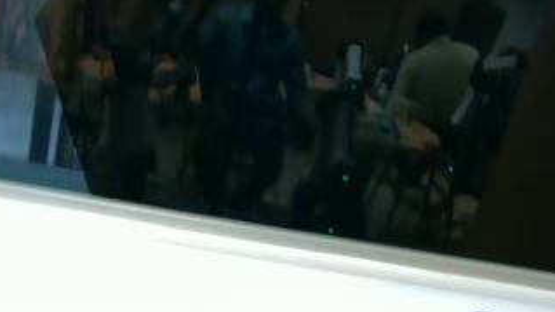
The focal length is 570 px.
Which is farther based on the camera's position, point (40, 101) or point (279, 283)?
point (279, 283)

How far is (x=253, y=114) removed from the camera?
71.3 centimetres

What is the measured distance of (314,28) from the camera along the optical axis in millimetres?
689

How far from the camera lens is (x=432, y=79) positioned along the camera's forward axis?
734 millimetres

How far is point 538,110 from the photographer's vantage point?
77.1 cm

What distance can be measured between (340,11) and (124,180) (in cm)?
33.9

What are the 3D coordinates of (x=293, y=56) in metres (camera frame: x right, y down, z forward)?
(0.017, -0.120, 0.697)

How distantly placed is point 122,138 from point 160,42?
0.13 m

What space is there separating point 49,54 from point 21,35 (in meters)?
0.04

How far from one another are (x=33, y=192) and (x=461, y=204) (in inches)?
22.15

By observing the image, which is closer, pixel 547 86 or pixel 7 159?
pixel 7 159

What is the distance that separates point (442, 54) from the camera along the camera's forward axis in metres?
0.72

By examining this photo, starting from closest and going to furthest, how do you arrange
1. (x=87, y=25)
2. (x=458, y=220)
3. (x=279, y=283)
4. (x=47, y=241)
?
(x=87, y=25) → (x=47, y=241) → (x=279, y=283) → (x=458, y=220)

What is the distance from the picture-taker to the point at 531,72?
2.466 ft

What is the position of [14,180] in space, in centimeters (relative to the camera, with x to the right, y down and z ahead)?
(-34.0, 3.2, 69.0)

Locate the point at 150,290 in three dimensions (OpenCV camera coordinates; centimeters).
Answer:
(-16.7, 17.5, 72.7)

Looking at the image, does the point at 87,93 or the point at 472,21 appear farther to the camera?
the point at 472,21

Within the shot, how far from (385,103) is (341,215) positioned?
0.518 ft

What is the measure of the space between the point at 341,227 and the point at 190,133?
242 mm

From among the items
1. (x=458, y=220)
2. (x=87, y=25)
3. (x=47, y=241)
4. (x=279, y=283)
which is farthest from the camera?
(x=458, y=220)

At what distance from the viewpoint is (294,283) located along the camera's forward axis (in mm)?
753

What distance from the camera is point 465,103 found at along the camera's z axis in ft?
2.47

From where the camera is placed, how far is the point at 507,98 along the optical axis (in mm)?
758
